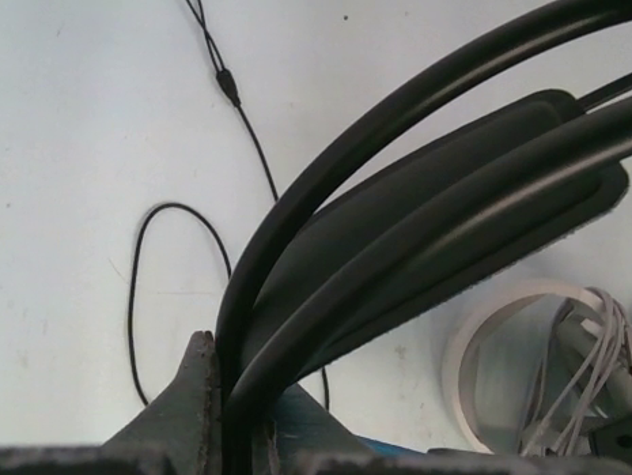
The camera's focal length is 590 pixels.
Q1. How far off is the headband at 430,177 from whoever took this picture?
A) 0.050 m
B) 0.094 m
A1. B) 0.094 m

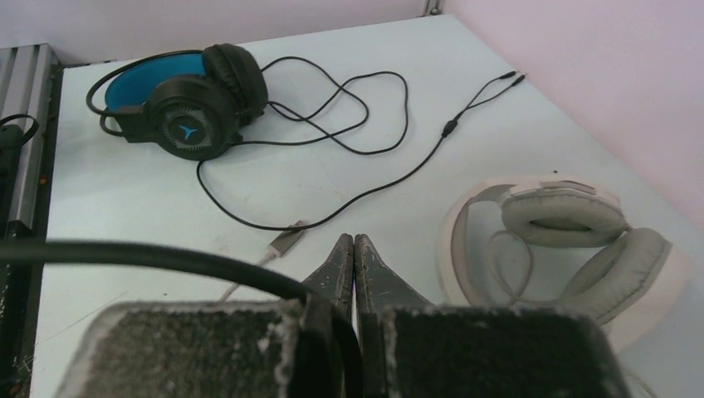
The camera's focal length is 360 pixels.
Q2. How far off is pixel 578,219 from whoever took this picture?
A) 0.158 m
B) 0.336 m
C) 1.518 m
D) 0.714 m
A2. B) 0.336 m

